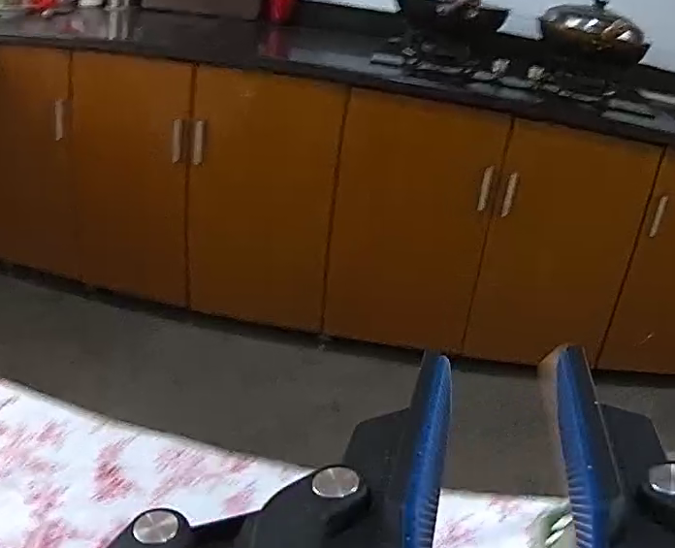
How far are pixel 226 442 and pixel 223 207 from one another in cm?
56.5

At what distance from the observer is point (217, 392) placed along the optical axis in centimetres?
144.9

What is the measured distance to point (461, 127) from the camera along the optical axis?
129.4cm

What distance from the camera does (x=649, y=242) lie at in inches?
52.83

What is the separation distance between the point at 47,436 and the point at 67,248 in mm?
1335

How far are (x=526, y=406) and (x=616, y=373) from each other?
35.4 cm

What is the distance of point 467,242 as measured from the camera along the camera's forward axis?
142.3 centimetres

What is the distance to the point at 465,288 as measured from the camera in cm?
148.4

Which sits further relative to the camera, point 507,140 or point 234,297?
point 234,297

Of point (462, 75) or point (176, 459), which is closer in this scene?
point (176, 459)

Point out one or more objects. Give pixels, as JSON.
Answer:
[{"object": "red-flowered cloth", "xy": [22, 509]}]

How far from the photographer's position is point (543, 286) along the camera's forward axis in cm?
144.6

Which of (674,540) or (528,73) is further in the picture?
(528,73)

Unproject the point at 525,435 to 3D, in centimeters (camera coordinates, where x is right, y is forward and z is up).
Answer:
(44.4, 138.9, -40.4)

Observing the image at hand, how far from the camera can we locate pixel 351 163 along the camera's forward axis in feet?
4.515

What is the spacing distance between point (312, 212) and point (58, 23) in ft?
3.138

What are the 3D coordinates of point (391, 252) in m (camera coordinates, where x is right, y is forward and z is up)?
(0.132, 1.466, 0.052)

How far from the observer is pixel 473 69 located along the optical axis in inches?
55.05
